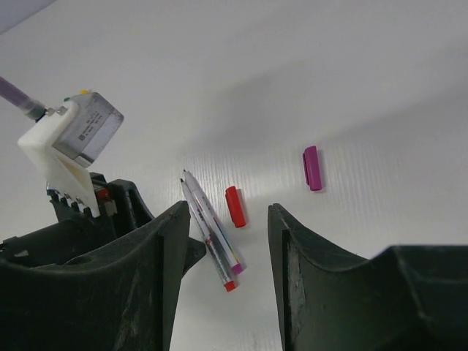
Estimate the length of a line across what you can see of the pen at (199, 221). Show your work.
Real span ≈ 13.3 cm
Endpoints: (180, 180), (232, 289)
Span in the image = √((232 − 180)² + (289 − 180)²) = 121 px
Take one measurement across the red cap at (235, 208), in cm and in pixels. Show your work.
Real span ≈ 4.2 cm
Endpoints: (229, 187), (240, 227)
Span in the image = √((240 − 229)² + (227 − 187)²) = 41 px
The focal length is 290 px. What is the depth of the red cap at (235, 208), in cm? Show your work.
Depth = focal length × real span / span in the image = 290 × 4.2 / 41 = 29.7 cm
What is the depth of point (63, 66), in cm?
49.3
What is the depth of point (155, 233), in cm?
9.8
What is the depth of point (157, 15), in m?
0.426
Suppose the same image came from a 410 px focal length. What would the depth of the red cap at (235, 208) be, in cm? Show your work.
Depth = focal length × real span / span in the image = 410 × 4.2 / 41 = 42.0 cm
